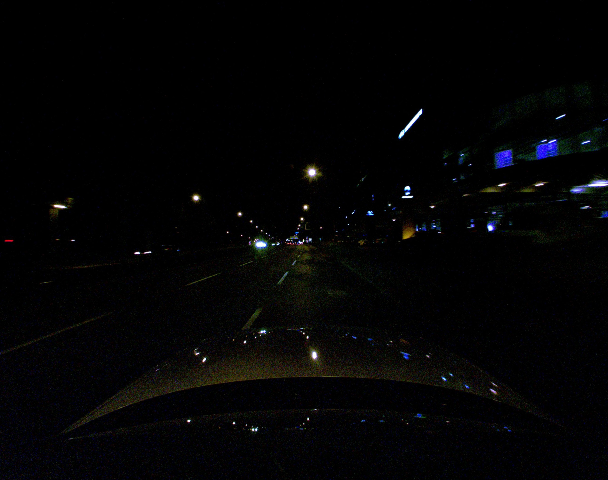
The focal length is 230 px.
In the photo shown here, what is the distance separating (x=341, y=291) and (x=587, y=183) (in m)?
30.1

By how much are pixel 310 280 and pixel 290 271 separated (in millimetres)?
2647

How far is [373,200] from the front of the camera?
21913 mm

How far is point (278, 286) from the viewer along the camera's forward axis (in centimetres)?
762

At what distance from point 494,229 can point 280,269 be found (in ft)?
36.9

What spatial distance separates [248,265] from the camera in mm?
13779

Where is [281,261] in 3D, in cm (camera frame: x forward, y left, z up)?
(1598, 190, -160)

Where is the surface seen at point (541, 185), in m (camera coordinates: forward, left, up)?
(21.67, -22.17, 4.97)

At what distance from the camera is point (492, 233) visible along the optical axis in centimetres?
1144

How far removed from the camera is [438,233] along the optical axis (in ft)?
69.0

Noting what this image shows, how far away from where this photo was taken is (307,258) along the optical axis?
1815cm

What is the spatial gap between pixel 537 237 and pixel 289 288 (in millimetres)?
11251

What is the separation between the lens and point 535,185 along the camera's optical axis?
21498 millimetres

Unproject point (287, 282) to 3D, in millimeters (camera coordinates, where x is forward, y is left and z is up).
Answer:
(8200, 738, -1560)

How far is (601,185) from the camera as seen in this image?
22415 mm

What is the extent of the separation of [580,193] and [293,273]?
35881 mm

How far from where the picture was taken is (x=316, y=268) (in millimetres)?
12099
